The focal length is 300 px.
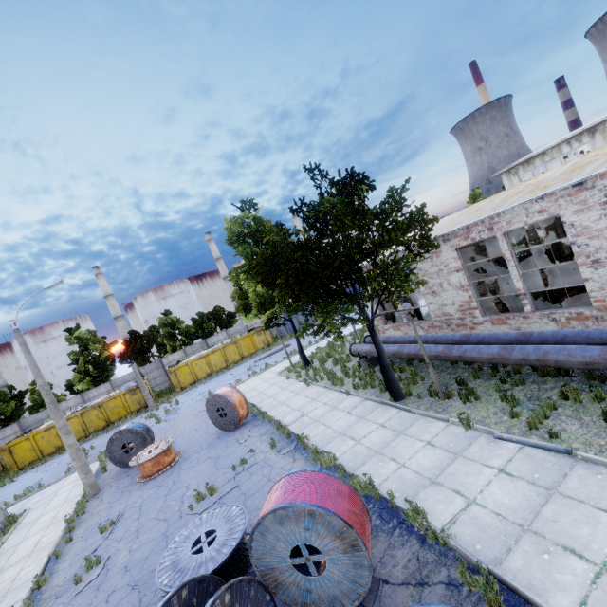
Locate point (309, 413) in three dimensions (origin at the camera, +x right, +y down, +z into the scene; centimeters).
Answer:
(27, 485, 1333)

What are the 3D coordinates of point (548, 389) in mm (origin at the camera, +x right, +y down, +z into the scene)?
(6822, 2388, 8445)

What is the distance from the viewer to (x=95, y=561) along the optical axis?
29.6 feet

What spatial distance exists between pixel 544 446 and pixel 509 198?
9509 millimetres

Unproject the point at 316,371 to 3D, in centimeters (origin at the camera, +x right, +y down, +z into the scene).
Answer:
(77, 406, 1817)

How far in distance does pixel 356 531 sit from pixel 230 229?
56.1 ft

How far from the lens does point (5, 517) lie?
1508cm

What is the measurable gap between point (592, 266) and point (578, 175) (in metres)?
2.72

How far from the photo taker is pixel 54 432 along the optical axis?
27.2 metres

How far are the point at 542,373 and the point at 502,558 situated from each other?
5.97 meters

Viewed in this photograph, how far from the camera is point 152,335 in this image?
42.2 metres

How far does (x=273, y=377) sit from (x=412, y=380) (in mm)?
12050

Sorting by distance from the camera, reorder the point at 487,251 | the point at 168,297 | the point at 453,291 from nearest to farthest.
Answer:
the point at 453,291 → the point at 487,251 → the point at 168,297

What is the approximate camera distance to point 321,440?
35.3 ft

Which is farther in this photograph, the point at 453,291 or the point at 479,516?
the point at 453,291

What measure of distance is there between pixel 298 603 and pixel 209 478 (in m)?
7.20

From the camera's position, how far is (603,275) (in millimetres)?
8961

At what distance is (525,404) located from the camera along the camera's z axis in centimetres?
822

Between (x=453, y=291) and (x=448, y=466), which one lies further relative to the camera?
(x=453, y=291)

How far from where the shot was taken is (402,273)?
10094 millimetres

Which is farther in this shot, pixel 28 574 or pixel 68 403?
pixel 68 403

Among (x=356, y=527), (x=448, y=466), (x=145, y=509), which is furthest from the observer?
(x=145, y=509)

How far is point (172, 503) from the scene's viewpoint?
10.8m
